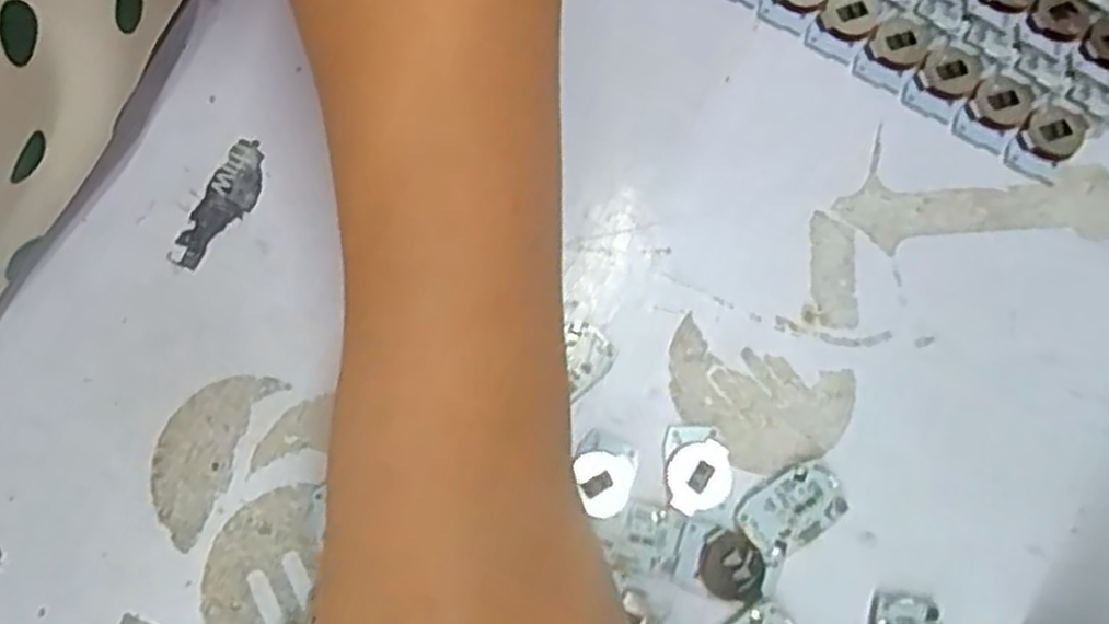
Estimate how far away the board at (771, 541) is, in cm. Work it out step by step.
Endpoints: (827, 469), (707, 592)
Physical size: about 4.8 cm
Apparent size = sqrt((827 - 707)^2 + (592 - 469)^2) = 172 px
Focal length: about 870 px
Depth = focal length * physical size / apparent size = 870 * 4.8 / 172 = 24.3 cm
